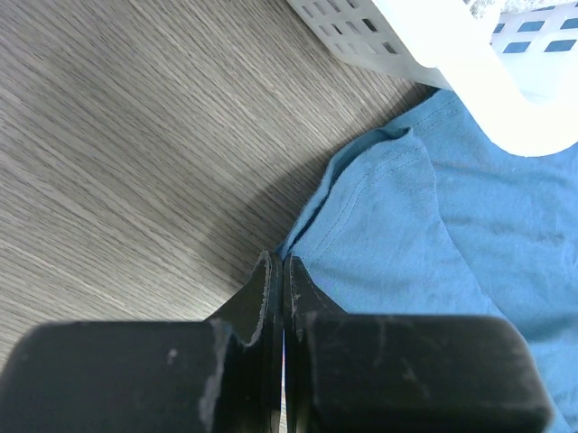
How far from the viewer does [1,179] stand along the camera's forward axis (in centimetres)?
13.0

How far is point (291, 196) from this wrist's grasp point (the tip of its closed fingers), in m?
0.047

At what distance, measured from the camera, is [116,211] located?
15.0 cm

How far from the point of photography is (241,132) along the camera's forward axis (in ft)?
0.547

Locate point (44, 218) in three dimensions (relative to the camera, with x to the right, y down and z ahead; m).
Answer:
(-0.097, 0.000, 0.139)

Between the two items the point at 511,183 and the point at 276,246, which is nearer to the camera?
the point at 276,246

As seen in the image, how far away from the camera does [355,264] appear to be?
0.657ft

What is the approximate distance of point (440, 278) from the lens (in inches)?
8.92

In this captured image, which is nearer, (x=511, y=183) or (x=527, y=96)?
(x=527, y=96)

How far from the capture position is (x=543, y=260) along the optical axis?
273 millimetres

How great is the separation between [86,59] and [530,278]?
31.6 cm

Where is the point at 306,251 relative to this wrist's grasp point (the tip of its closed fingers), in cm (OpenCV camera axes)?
(1.2, -0.1, 3.7)

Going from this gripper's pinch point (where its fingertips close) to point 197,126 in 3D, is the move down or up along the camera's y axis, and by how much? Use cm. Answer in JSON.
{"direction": "up", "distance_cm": 5.9}

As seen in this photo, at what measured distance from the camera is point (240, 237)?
7.00 inches

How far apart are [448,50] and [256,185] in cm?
11.2

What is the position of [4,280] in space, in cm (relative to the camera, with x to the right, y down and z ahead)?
(-11.2, 2.4, 13.7)

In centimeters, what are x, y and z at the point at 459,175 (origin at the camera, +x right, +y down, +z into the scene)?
(10.5, -2.7, 21.9)

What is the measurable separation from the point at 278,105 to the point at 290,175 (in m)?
0.035

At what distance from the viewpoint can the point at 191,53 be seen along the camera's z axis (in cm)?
15.0

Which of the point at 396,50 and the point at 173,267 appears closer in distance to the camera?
the point at 396,50

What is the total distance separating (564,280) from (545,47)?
246 mm

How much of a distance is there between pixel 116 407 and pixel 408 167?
7.63 inches

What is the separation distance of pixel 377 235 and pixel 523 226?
131mm

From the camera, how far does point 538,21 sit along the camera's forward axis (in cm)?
12.8

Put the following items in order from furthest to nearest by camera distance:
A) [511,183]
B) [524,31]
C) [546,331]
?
1. [546,331]
2. [511,183]
3. [524,31]

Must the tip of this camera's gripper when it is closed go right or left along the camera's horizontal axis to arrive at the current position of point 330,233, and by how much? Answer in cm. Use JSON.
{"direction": "right", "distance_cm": 2.5}

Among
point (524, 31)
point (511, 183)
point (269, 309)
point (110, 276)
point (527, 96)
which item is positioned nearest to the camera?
point (269, 309)
